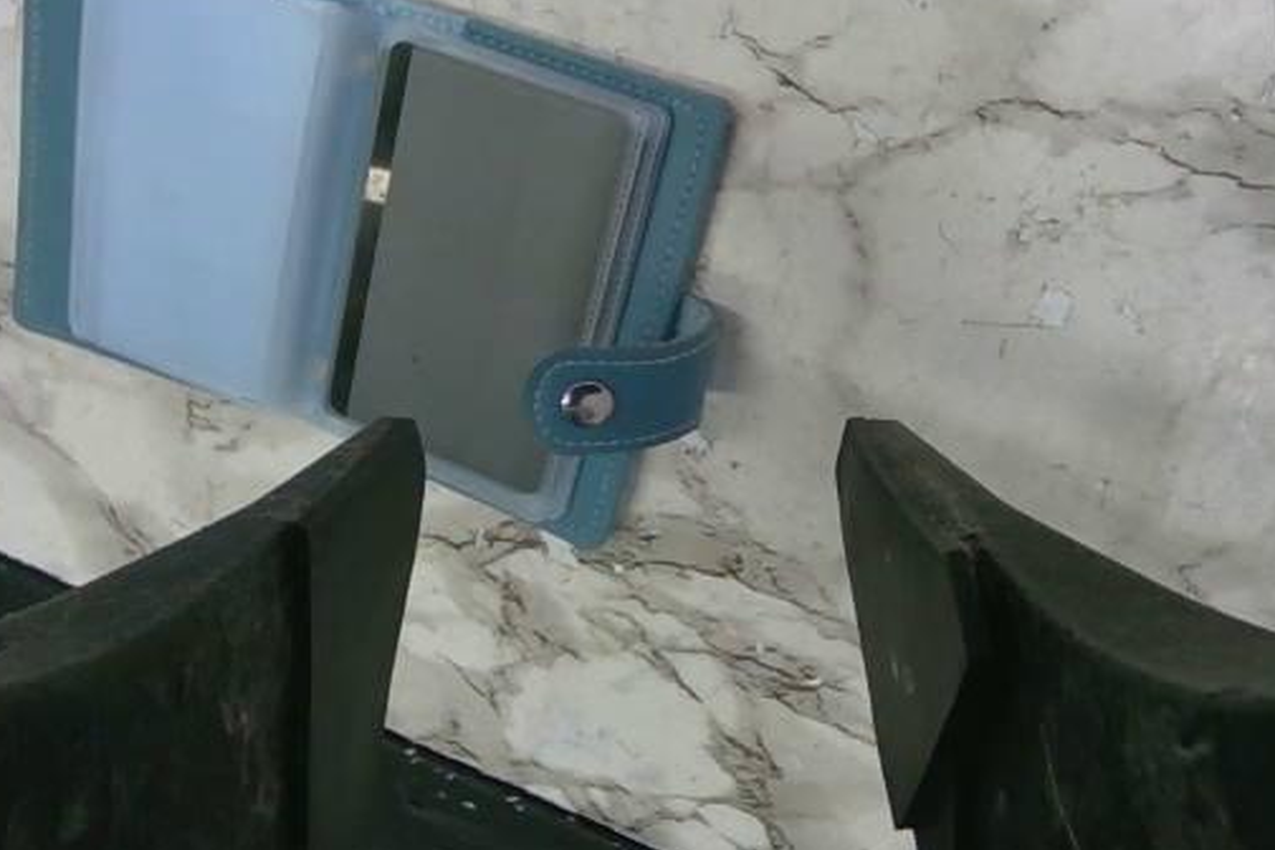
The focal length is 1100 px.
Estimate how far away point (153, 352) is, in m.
0.26
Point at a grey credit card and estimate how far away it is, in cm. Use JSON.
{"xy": [507, 158], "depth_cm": 21.9}
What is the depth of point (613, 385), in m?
0.20
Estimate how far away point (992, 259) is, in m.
0.21
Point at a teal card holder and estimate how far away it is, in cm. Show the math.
Pixel: (365, 198)
Edges: (282, 410), (416, 1)
Size in the image = √((416 − 282)² + (410 − 1)²) = 430 px
True size ≈ 9.7 cm
Distance = focal length × true size ÷ size in the image = 1100 × 9.7 ÷ 430 = 24.8 cm
